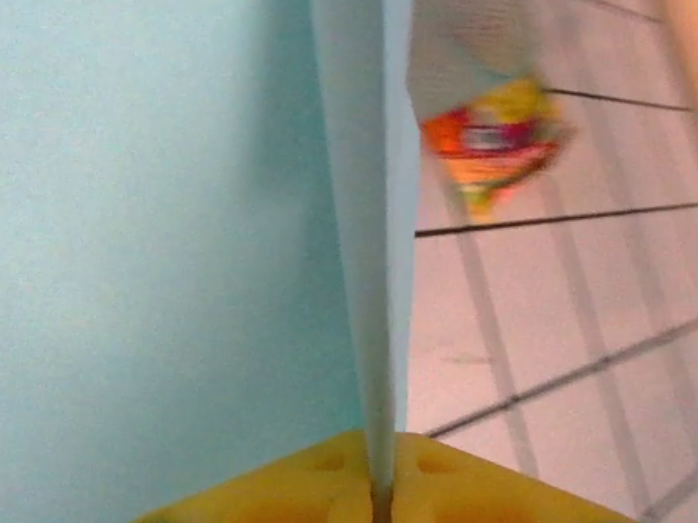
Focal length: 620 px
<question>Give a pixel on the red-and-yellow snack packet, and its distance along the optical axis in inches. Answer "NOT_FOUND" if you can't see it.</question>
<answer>(499, 143), 14 inches</answer>
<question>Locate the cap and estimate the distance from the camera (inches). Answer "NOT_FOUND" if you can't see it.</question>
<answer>NOT_FOUND</answer>
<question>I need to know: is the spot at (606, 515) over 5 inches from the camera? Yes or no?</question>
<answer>no</answer>
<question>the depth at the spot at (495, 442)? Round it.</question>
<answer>around 13 inches</answer>
